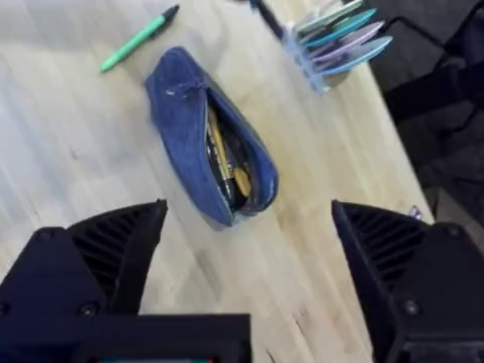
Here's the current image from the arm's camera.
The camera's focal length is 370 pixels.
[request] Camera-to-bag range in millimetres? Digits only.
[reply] 487
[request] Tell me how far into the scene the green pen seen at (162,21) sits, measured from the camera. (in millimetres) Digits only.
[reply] 498
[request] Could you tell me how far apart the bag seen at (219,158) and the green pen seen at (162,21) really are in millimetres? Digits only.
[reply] 201
